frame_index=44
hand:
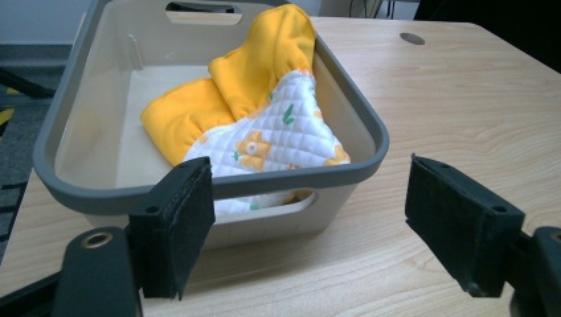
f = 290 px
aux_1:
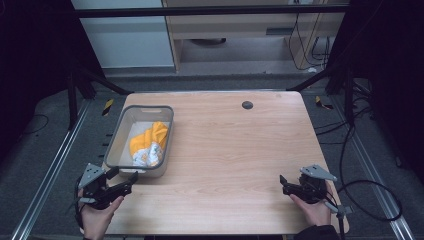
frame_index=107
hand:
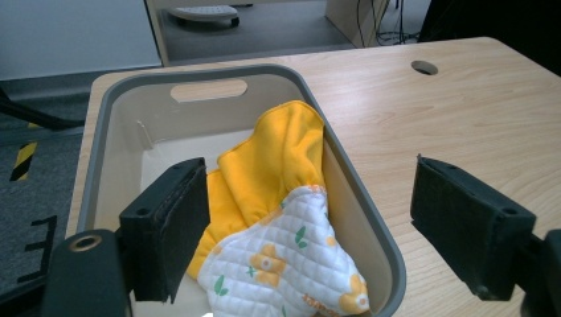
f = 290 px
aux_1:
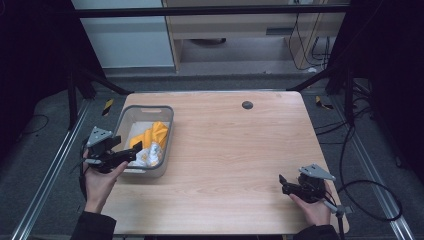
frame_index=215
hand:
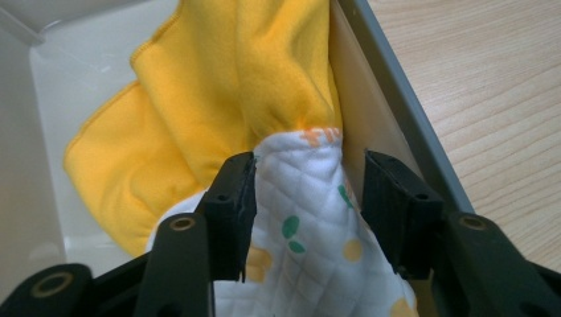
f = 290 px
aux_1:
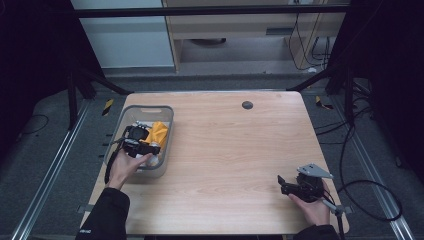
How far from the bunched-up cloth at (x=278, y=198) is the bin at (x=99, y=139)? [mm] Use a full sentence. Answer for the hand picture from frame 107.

The bin at (x=99, y=139) and the bunched-up cloth at (x=278, y=198) are 151 mm apart.

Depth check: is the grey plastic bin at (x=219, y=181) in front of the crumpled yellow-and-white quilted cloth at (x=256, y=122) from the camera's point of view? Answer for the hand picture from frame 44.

Yep.

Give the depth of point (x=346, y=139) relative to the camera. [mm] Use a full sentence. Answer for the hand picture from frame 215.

The estimated depth of point (x=346, y=139) from the camera is 144 mm.

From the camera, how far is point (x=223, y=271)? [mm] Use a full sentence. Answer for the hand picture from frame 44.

Point (x=223, y=271) appears at a camera distance of 198 mm.

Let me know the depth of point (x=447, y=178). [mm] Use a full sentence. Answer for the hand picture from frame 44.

Seen from the camera, point (x=447, y=178) lies at a depth of 82 mm.

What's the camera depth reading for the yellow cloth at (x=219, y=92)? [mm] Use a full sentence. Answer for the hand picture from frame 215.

Measured from the camera, the yellow cloth at (x=219, y=92) is 117 mm away.

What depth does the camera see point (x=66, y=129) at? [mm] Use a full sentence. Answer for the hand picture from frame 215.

Point (x=66, y=129) lies at roughly 186 mm from the camera.

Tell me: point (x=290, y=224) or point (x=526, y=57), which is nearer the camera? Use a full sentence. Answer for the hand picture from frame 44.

Point (x=290, y=224) and point (x=526, y=57) differ in depth, and the closer of them is point (x=290, y=224).

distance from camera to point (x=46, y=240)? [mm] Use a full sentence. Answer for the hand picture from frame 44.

The camera sees point (x=46, y=240) at a depth of 194 mm.

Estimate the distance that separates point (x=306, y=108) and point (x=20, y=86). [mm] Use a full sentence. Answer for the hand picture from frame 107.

The 3D distance between point (x=306, y=108) and point (x=20, y=86) comes to 1543 mm.

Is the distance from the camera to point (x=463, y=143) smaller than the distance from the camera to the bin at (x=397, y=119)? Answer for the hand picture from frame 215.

Nope.

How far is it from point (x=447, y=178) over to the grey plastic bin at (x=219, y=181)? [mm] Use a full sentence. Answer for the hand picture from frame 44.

The actual distance between point (x=447, y=178) and the grey plastic bin at (x=219, y=181) is close to 96 mm.

